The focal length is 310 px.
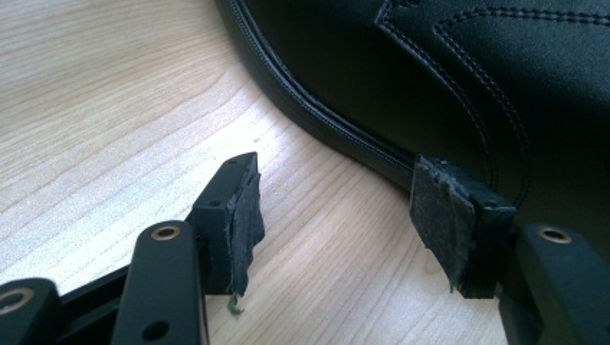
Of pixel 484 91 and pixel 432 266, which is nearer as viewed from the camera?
pixel 484 91

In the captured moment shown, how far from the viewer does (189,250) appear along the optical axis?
0.207 ft

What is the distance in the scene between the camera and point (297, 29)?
12.3 centimetres

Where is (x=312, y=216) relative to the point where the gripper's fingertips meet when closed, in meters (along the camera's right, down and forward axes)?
(-0.007, 0.017, 0.022)

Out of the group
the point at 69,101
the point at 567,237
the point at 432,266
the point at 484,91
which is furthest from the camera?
the point at 432,266

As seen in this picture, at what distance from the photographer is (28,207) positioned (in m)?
0.10

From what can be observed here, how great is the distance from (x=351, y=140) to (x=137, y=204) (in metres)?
0.09

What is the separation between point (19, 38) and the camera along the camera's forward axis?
122 millimetres

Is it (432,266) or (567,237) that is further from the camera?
(432,266)

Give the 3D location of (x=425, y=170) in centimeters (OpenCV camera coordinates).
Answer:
(3.6, -0.1, 9.3)

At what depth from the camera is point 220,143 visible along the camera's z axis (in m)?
0.13

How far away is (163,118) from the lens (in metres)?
0.13

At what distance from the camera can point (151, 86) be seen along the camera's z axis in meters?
0.13

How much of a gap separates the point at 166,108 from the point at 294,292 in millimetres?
92

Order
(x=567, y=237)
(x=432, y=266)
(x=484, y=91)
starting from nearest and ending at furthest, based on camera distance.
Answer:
1. (x=567, y=237)
2. (x=484, y=91)
3. (x=432, y=266)

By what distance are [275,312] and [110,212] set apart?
0.07 m

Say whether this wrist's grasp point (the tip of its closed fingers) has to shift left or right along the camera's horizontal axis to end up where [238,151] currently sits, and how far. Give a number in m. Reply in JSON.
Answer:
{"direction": "left", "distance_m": 0.038}

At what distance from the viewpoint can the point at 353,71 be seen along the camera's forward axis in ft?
0.39

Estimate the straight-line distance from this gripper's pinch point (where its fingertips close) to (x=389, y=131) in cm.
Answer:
3.1

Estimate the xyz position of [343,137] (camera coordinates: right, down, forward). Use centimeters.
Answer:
(1.6, -1.5, 13.6)

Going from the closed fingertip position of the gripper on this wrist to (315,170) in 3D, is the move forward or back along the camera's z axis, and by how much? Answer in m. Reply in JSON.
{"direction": "forward", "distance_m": 0.030}

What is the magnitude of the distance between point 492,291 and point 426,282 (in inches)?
2.64

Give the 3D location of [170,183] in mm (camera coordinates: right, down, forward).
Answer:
(-52, 4, 121)

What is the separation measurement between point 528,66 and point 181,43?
0.14 m

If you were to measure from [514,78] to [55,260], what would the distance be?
15.4 centimetres

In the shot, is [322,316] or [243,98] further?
[243,98]

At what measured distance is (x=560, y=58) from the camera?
0.277 feet
